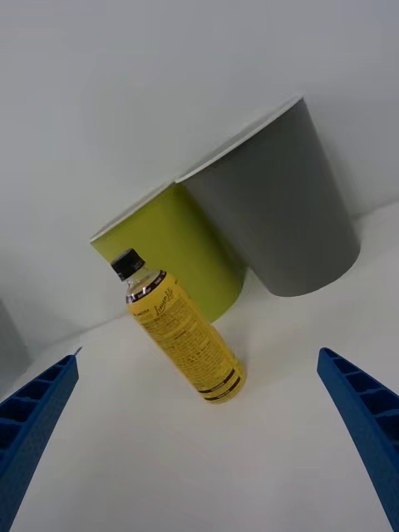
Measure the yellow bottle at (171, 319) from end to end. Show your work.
True span: about 20.8 cm
Endpoints: (120, 256), (233, 397)
Span in the image = sqrt((233 - 120)^2 + (397 - 256)^2) = 181 px
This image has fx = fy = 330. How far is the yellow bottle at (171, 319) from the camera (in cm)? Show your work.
Distance = focal length * true span / span in the image = 330 * 20.8 / 181 = 37.9 cm
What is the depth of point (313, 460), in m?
0.267
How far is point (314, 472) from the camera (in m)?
0.259
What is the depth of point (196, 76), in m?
0.506
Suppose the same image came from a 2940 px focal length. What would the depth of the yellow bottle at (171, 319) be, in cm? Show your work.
Distance = focal length * true span / span in the image = 2940 * 20.8 / 181 = 337.9 cm
